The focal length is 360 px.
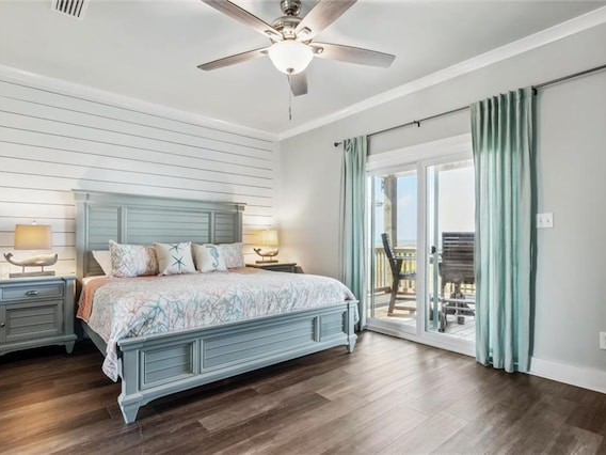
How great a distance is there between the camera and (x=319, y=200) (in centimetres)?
505

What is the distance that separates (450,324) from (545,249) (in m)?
1.22

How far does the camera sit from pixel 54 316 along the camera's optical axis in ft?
11.1

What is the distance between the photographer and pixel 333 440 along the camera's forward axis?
2.00 metres

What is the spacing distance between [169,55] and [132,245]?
2.02 meters

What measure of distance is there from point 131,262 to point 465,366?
3.34 m

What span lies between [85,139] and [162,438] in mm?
3374

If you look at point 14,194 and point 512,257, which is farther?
point 14,194

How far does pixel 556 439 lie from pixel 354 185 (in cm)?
309

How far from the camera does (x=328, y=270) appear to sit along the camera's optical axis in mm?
4892

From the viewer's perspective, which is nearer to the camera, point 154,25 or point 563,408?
point 563,408

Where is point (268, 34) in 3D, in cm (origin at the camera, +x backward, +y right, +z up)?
(-241, -23, 130)

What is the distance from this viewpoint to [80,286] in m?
3.79

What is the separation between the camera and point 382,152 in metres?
4.22

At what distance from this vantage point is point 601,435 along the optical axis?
2.04m

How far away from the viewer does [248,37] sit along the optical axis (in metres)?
2.99

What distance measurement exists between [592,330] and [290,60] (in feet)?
9.62

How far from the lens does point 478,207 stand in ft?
10.6

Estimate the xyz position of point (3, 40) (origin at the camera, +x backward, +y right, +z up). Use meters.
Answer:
(-3.05, -2.53, 1.59)

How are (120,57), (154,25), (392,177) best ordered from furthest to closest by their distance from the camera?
(392,177) → (120,57) → (154,25)

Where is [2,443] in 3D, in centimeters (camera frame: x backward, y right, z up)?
(-196, -163, -118)

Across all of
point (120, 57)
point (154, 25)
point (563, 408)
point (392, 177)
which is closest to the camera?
point (563, 408)

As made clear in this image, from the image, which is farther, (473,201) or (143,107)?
(143,107)
